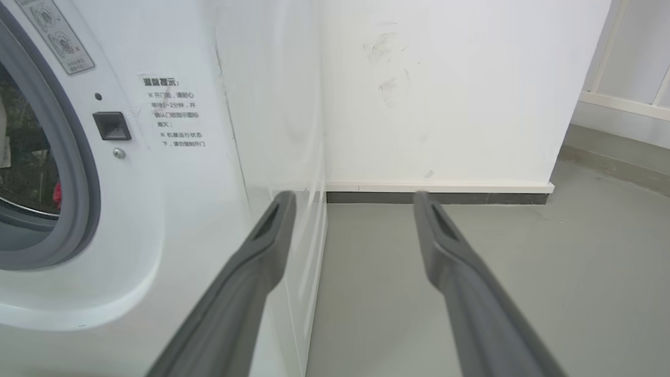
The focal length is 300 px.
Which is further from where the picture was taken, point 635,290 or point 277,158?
point 635,290

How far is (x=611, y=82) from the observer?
1.059 metres

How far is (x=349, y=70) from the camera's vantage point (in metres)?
0.747

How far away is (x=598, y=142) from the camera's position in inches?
44.19

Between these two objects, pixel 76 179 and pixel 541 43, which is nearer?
pixel 76 179

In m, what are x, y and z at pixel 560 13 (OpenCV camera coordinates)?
(0.509, -0.397, 0.627)

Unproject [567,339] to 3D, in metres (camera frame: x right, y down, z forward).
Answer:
(0.432, 0.281, 0.527)

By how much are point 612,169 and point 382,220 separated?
0.899 m

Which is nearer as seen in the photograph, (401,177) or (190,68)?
(190,68)

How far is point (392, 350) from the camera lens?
0.541 metres

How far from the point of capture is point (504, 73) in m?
0.708

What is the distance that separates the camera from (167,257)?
0.881 feet

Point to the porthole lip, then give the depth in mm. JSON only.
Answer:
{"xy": [84, 198], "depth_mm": 264}

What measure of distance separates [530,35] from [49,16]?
2.726ft

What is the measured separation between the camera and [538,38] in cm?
66.0

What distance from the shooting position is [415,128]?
2.638 ft

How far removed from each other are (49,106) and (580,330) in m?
0.819

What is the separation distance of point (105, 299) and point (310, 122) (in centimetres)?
37.3
